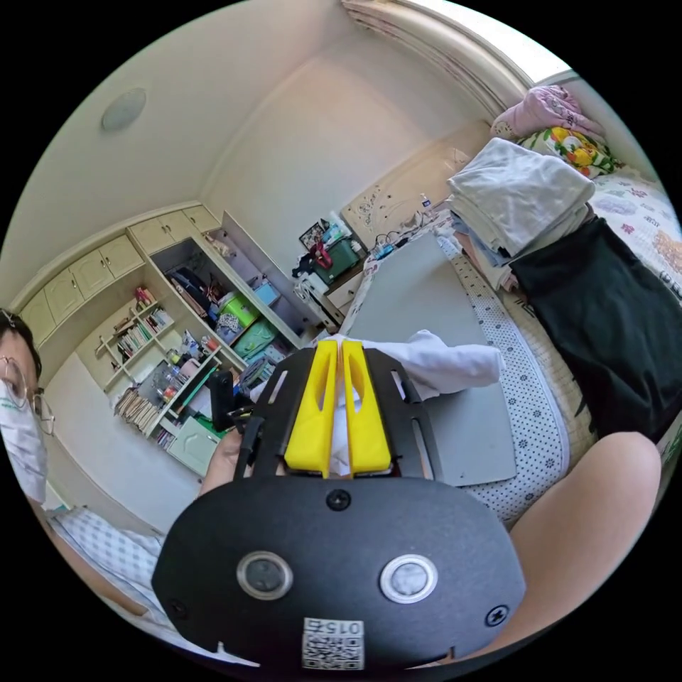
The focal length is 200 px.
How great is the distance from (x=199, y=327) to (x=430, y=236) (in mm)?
4717

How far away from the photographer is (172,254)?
370.7 centimetres

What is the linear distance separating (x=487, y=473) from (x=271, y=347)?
16.958ft

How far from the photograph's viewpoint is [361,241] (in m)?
4.21

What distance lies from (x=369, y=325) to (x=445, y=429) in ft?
3.27

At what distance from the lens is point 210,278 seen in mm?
4791

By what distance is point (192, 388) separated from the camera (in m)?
3.44

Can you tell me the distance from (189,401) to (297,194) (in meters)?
5.27

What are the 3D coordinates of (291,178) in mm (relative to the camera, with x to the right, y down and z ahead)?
(-1237, -4023, 3698)

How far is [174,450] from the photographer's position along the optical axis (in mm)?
2688

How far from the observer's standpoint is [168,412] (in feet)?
9.56

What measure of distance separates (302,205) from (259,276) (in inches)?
95.87

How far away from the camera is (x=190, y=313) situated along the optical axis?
144.39 inches

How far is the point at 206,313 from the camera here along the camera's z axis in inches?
154.92

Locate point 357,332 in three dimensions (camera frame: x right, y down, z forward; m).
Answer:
(0.100, -0.111, 1.433)

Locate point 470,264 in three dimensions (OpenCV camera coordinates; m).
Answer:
(0.774, -0.509, 1.022)

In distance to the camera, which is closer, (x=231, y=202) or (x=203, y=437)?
(x=203, y=437)

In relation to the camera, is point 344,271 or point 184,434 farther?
point 344,271

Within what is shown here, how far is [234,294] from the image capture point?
181.24 inches

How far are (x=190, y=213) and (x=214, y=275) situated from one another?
208.4cm

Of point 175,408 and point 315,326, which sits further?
point 315,326
